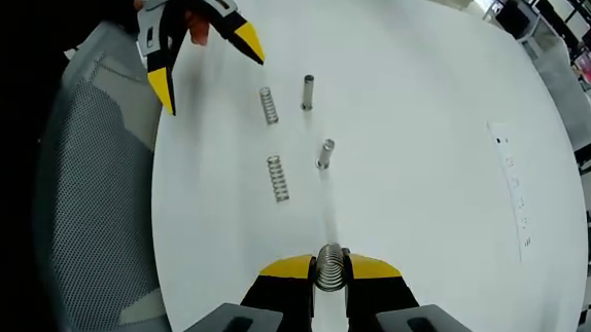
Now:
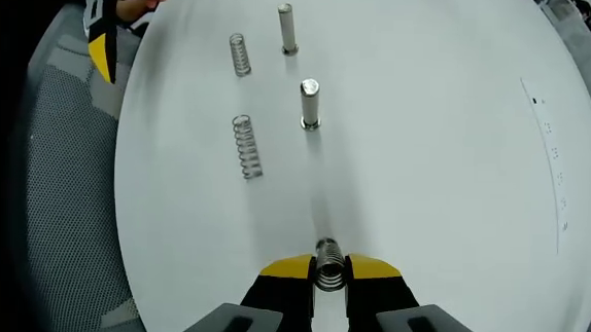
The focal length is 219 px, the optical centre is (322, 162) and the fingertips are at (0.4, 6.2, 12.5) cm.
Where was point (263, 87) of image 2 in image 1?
[287, 134]
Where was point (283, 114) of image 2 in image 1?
[303, 156]
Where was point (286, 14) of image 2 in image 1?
[309, 82]
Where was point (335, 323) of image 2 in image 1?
[335, 323]
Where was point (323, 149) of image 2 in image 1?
[331, 183]
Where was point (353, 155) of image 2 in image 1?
[352, 189]
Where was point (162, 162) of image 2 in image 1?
[204, 185]
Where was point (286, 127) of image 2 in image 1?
[305, 166]
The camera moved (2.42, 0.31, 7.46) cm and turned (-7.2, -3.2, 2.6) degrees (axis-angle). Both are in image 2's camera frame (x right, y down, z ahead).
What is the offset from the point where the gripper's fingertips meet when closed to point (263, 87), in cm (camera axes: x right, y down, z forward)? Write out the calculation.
Match in image 1: (287, 134)
Lens distortion: too large to triangulate
Depth by eye ≈ 18.7 cm
Right of the camera ≈ -5.5 cm
Down from the camera ≈ -6.8 cm
Offset = (right, down, depth) - fingertips = (-5.5, -6.8, 18.7) - (0.4, 6.2, 12.5) = (-5.9, -13.0, 6.2) cm
If I closed now, would that point be between the fingertips? no
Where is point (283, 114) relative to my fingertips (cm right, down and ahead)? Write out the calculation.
Match in image 1: (303, 156)
Lens distortion: small
Corrected for the turn = (303, 156) rotated by (7.2, 3.2, -2.6) degrees = (314, 129)
Shift in x = 314 - 283 = 31 px
Pixels from centre = 314 - 322 = -8 px
Depth = (focal length · move right - pixels from centre · move ahead) / shift = (219 · 2.42 - (-8) · 7.46) / 31 = (529.98 - (-59.68)) / 31 = 589.66 / 31 = 19.0 cm
Right of the camera ≈ -3.5 cm
Down from the camera ≈ -4.3 cm
Offset = (right, down, depth) - fingertips = (-3.5, -4.3, 19.0) - (0.4, 6.2, 12.5) = (-3.9, -10.5, 6.5) cm
If I closed now, would that point be between the fingertips? no
